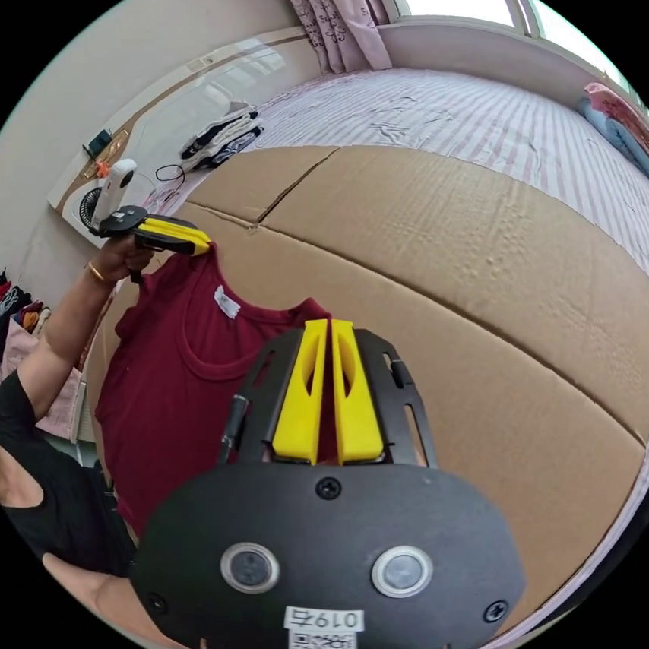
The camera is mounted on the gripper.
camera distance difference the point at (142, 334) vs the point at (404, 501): 0.26 m
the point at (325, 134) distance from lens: 0.41 m
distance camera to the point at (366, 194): 0.24 m
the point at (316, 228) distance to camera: 0.24 m
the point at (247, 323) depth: 0.22 m
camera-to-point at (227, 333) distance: 0.22 m
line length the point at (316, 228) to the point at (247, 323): 0.14 m
